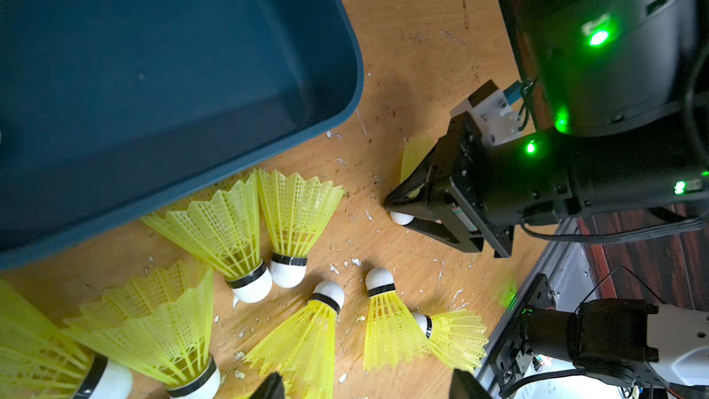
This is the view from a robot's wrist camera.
**Would the gripper have to move left or right to meet the shuttlecock @ (x=71, y=371)?**
left

**Tell me how much farther the gripper must advance to line up with the shuttlecock @ (x=71, y=371). Use centimeters.**
2.3

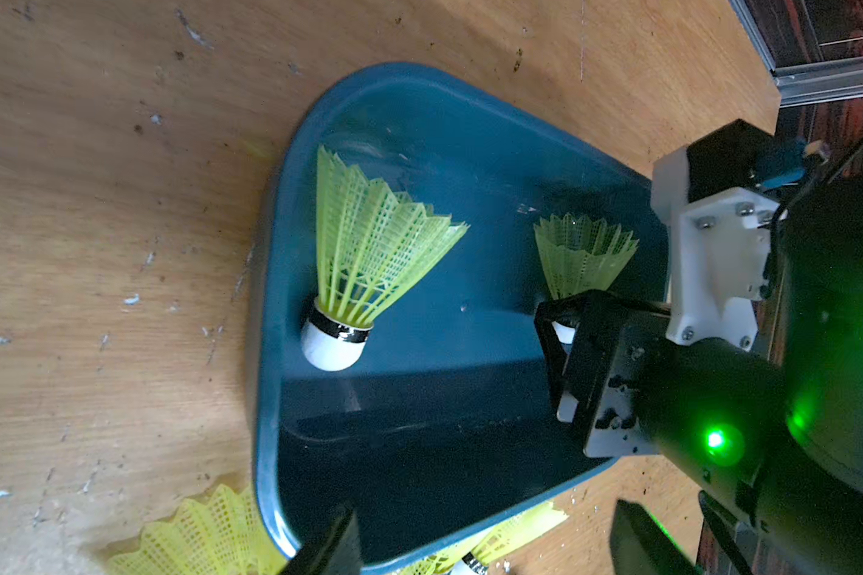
**Would the gripper have to move left or right to meet the shuttlecock @ (x=381, y=240)?**
left

**Tell me how much farther the gripper must advance to line up with the shuttlecock @ (x=381, y=240). Use centimeters.**
8.2

